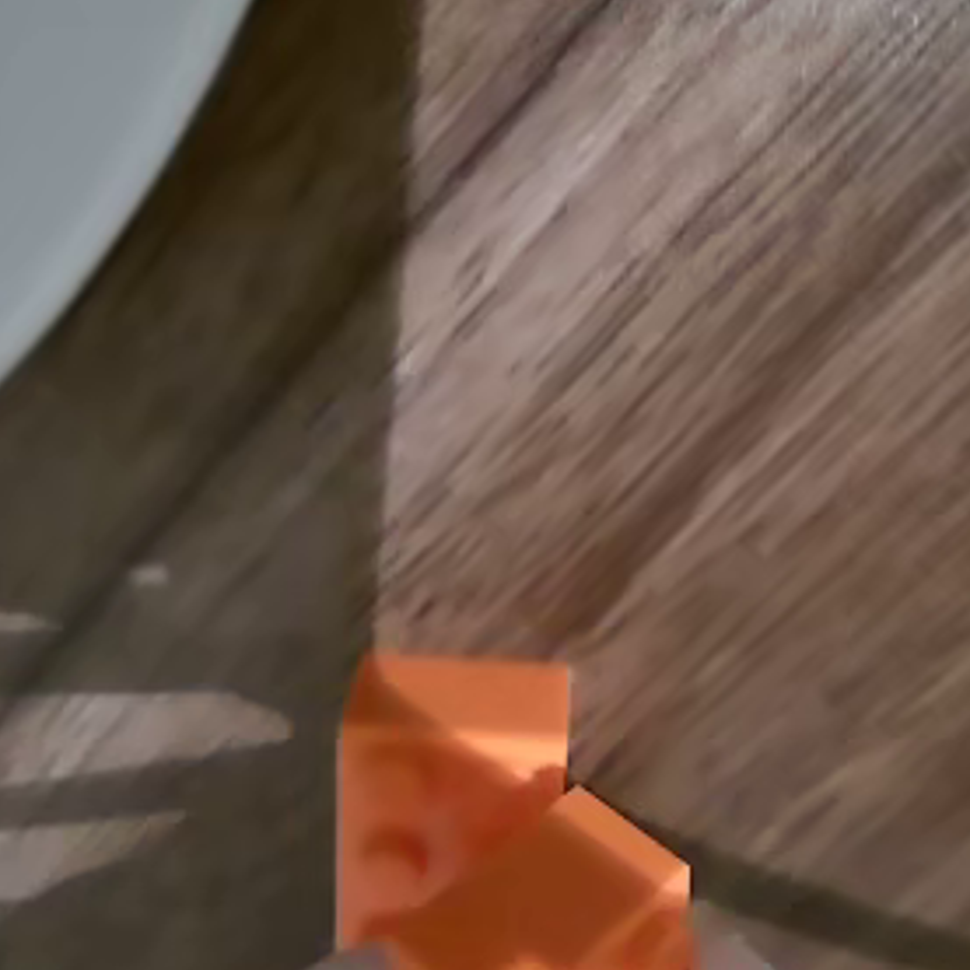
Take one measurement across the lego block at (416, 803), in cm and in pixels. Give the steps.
True size ≈ 1.7 cm
Endpoints: (338, 799), (541, 811)
Size in pixels = √((541 − 338)² + (811 − 799)²) = 203 px
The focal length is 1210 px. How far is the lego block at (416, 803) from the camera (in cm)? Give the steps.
Distance from the camera = focal length × true size ÷ size in pixels = 1210 × 1.7 ÷ 203 = 10.1 cm
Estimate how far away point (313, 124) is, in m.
0.089
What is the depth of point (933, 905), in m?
0.114
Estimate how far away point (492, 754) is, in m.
0.098
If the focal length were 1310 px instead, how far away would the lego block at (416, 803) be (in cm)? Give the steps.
Distance from the camera = focal length × true size ÷ size in pixels = 1310 × 1.7 ÷ 203 = 11.0 cm
